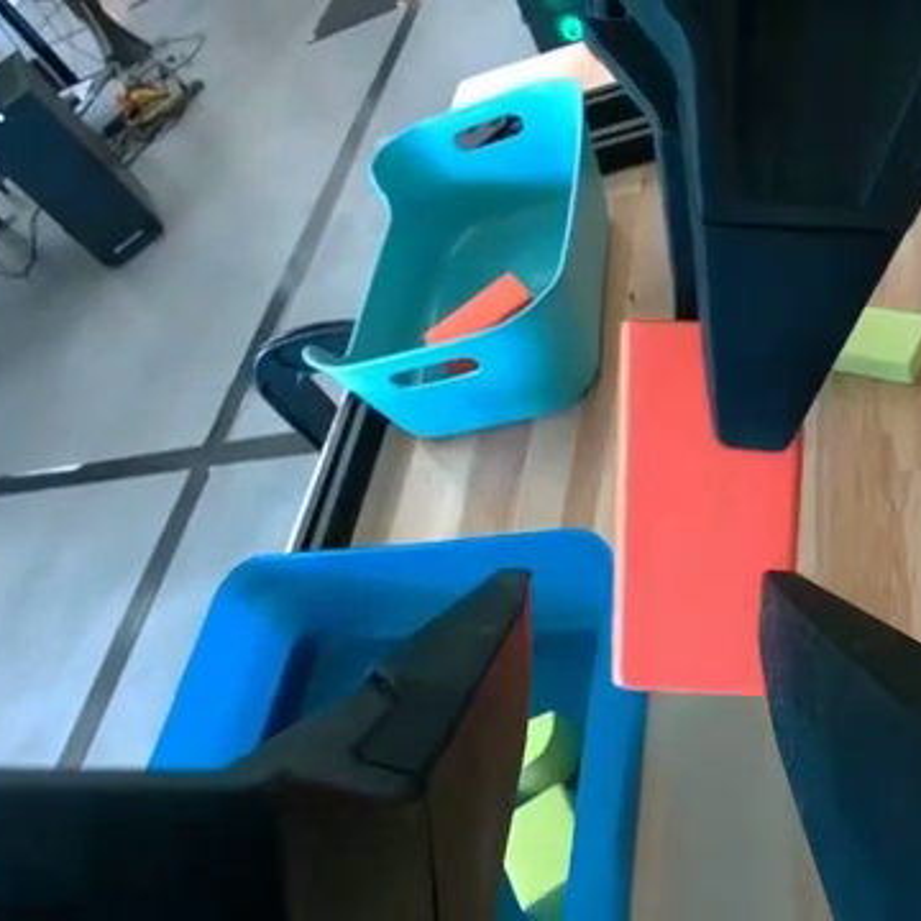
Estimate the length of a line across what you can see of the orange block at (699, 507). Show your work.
Real size ≈ 2.8 cm
Edge pixels: (619, 505), (796, 510)
Size in the image = √((796 - 619)² + (510 - 505)²) = 177 px
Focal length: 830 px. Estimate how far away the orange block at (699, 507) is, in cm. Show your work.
Depth = focal length × real size / size in the image = 830 × 2.8 / 177 = 13.1 cm
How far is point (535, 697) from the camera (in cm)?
34.7
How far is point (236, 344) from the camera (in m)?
2.331
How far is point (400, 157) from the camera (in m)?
0.516
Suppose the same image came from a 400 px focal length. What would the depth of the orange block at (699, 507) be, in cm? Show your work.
Depth = focal length × real size / size in the image = 400 × 2.8 / 177 = 6.3 cm
